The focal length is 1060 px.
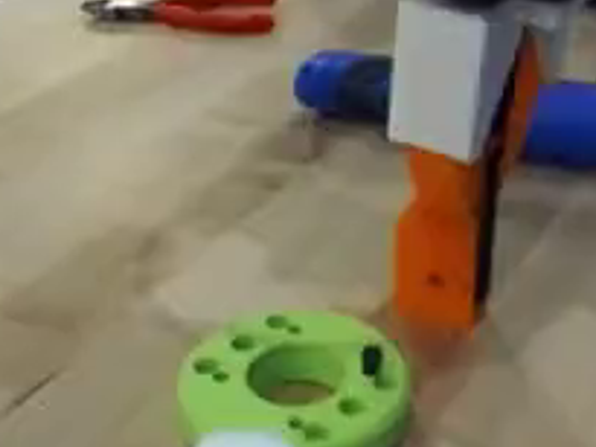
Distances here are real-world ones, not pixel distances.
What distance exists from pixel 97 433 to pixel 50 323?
0.076 metres

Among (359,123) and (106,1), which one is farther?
(106,1)

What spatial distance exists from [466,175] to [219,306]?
130mm

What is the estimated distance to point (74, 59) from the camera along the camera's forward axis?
27.86 inches

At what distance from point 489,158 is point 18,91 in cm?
35.0

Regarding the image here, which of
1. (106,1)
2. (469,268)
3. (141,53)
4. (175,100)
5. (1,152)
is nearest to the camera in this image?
(469,268)

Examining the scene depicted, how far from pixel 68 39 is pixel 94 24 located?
28 mm

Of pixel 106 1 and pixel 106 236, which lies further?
pixel 106 1

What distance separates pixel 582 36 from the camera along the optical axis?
74.4cm

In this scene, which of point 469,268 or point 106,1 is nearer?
point 469,268

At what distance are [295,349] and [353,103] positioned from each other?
0.752 ft

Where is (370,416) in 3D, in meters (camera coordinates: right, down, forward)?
(0.027, 0.070, 0.382)

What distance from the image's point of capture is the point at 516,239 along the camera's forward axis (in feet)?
1.703

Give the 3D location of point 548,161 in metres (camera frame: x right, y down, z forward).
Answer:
(0.138, -0.035, 0.574)

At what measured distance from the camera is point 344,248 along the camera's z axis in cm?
51.7

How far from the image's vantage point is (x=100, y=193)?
22.21 inches

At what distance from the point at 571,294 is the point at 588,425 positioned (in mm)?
90

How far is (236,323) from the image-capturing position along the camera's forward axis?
43.2cm

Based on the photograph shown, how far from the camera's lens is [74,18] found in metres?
0.765

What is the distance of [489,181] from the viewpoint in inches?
16.65

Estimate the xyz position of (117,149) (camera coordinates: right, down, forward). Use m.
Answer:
(-0.095, -0.039, 0.604)

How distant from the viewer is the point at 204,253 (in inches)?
20.26

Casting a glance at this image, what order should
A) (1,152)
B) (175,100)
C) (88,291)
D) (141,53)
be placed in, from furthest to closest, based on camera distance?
(141,53)
(175,100)
(1,152)
(88,291)
